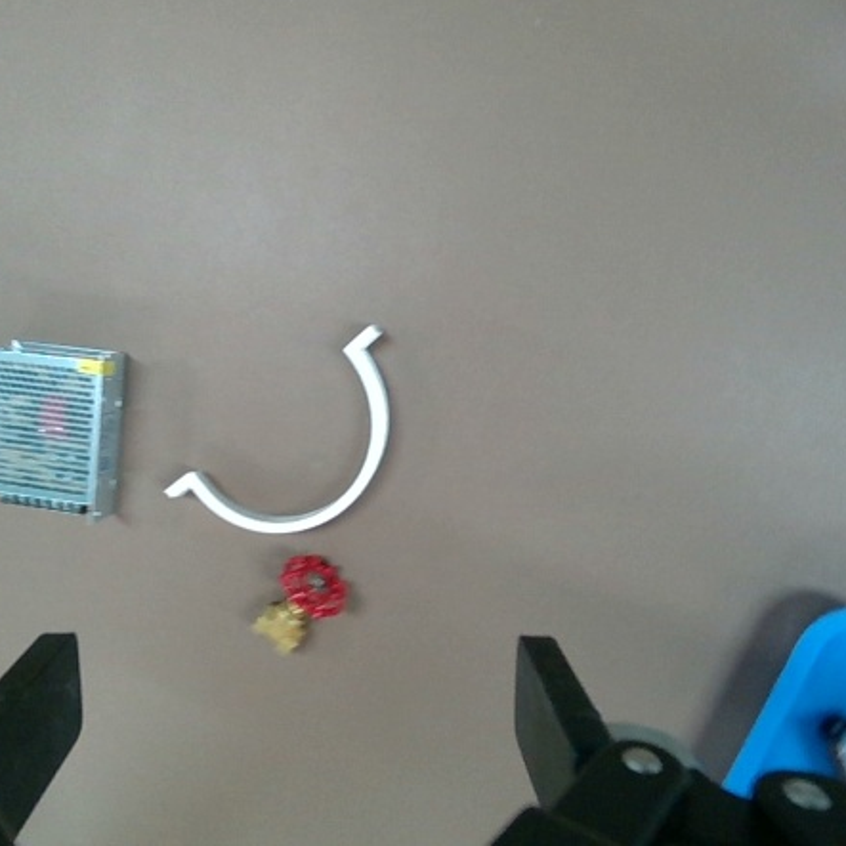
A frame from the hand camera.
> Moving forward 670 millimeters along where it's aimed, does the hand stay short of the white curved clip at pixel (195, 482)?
no
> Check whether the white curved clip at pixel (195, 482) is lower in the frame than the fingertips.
no
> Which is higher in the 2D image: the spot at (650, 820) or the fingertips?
the fingertips
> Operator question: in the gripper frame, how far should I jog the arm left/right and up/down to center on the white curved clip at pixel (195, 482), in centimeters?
10.1 centimeters to the left and 3.6 centimeters down
